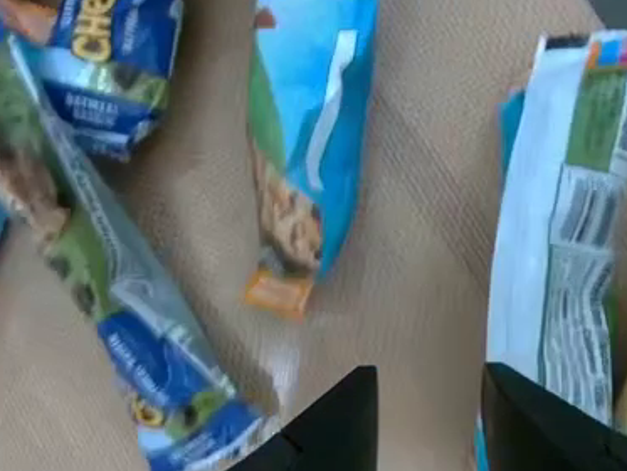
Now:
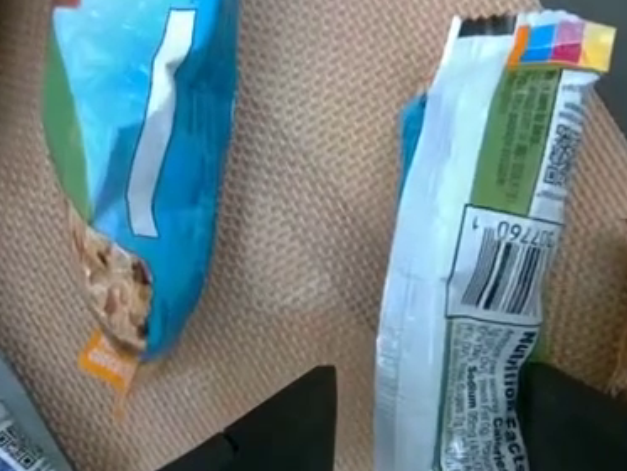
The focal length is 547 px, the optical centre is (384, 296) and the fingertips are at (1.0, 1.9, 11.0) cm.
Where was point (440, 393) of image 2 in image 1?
[543, 306]
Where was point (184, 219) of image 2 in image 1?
[339, 182]
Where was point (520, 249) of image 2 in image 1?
[602, 197]
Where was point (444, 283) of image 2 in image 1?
[547, 220]
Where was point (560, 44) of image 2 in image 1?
[625, 53]
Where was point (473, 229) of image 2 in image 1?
[568, 180]
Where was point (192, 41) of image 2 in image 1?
[355, 50]
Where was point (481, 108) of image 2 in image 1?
[570, 96]
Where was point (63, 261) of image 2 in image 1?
[234, 223]
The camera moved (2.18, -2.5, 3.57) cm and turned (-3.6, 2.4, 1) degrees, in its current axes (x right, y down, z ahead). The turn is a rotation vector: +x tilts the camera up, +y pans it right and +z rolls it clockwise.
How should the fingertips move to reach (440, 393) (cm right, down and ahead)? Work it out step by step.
Same point in image 1: (543, 306)
Lens distortion: small
Corrected for the turn = (543, 306) rotated by (3.6, -2.4, -1) degrees = (518, 269)
Parallax in y = 269 - 393 = -124 px
Pixels from centre = 269 - 296 = -27 px
Depth = (focal length * move down - pixels from centre * move ahead) / parallax = (547 * (-2.5) - (-27) * 3.57) / (-124) = (-1367.5 - (-96.39)) / (-124) = -1271.11 / (-124) = 10.3 cm
Right of the camera = (x - centre x) * depth / focal length = (440 - 384) * 10.3 / 547 = 1.1 cm
Down from the camera = (y - centre y) * depth / focal length = (393 - 296) * 10.3 / 547 = 1.8 cm
From the fingertips = (right, down, depth) - fingertips = (1.1, 1.8, 10.3) - (1.0, 1.9, 11.0) = (0.1, -0.1, -0.7) cm
If I closed now, would that point be between the fingertips? yes
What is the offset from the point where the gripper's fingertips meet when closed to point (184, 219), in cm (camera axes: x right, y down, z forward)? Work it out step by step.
Same point in image 1: (339, 182)
Lens distortion: small
Corrected for the turn = (339, 182) rotated by (3.6, -2.4, -1) degrees = (313, 146)
Parallax in x = 313 - 184 = 129 px
Pixels from centre = 313 - 384 = -71 px
Depth = (focal length * move right - pixels from centre * move ahead) / parallax = (547 * 2.18 - (-71) * 3.57) / 129 = (1192.46 - (-253.47)) / 129 = 1445.93 / 129 = 11.2 cm
Right of the camera = (x - centre x) * depth / focal length = (184 - 384) * 11.2 / 547 = -4.1 cm
Down from the camera = (y - centre y) * depth / focal length = (219 - 296) * 11.2 / 547 = -1.6 cm
From the fingertips = (right, down, depth) - fingertips = (-4.1, -1.6, 11.2) - (1.0, 1.9, 11.0) = (-5.1, -3.5, 0.2) cm
If I closed now, would that point be between the fingertips? no
